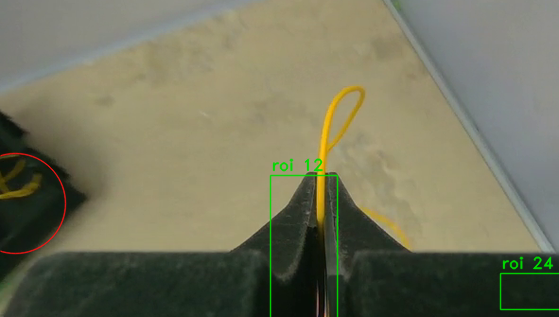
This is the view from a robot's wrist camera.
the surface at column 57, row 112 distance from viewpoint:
22 inches
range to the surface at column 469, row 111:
20 inches
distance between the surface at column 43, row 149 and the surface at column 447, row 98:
20 inches
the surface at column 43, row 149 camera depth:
21 inches
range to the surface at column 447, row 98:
20 inches
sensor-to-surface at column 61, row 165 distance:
21 inches
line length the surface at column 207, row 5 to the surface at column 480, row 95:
15 inches
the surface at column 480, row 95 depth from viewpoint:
19 inches
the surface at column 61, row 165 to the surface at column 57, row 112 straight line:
3 inches
